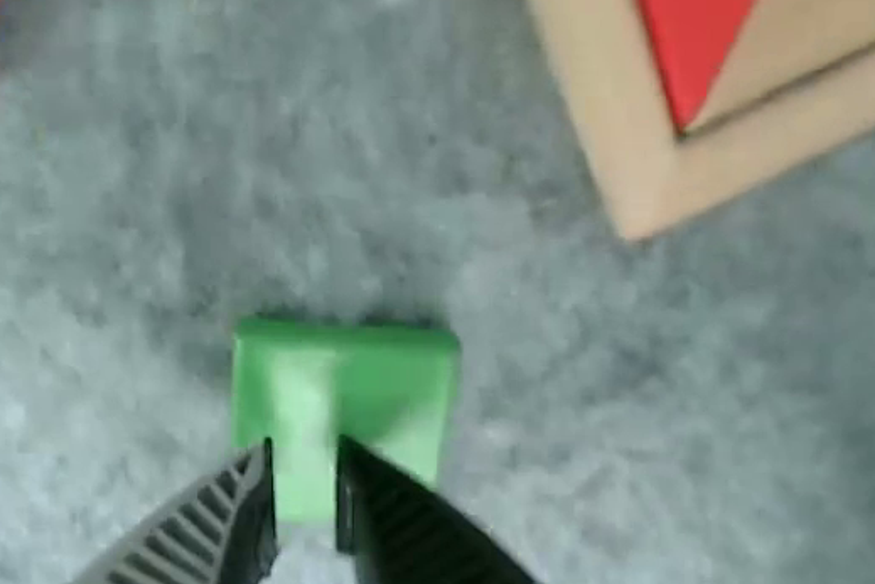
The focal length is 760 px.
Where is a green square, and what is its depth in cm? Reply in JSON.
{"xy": [348, 383], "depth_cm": 12.2}
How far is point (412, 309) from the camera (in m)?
0.124
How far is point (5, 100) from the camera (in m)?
0.103
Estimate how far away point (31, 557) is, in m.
0.141
